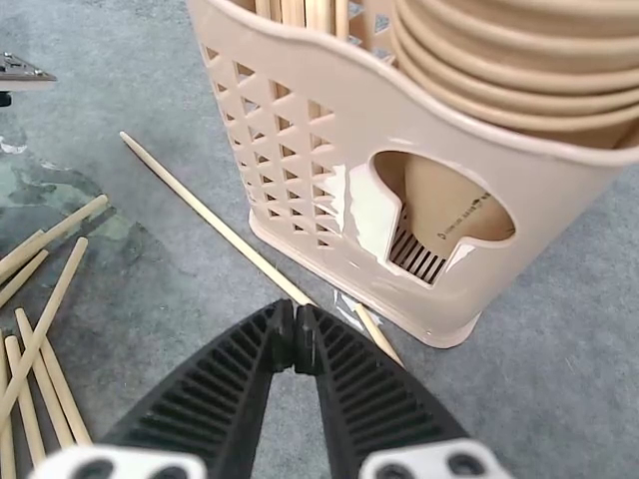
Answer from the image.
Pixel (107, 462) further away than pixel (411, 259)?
no
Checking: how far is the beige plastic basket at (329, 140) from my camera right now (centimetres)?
15.0 cm
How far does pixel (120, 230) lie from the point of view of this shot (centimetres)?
27.4 cm
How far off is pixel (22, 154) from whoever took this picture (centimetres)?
30.1 cm
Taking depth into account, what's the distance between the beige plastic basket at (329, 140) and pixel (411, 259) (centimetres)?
7.0 cm
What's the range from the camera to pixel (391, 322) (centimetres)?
24.6 cm
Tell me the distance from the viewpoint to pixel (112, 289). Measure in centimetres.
25.5 cm
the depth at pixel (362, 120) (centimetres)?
13.1 cm
